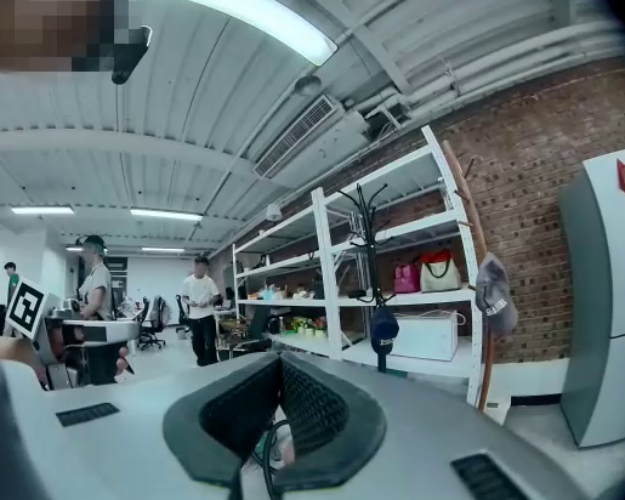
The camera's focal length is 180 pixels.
Q1. Does the spot at pixel <293, 194> fall at a range of less than 130 centimeters from the camera?
A1. no

Q2. Between the spot at pixel <361, 120> and the spot at pixel <182, 232>, what's closest to the camera?
A2. the spot at pixel <361, 120>

Q3. Compare the depth of the spot at pixel <312, 225> and the spot at pixel <293, 243>. Which is farther?
A3. the spot at pixel <293, 243>

Q4. Which is closest to the camera between the spot at pixel <238, 180> and the spot at pixel <317, 97>?
A4. the spot at pixel <317, 97>

Q5. What is the Euclidean distance between the spot at pixel <182, 232> and the spot at pixel <293, 194>?
A5. 364 centimeters

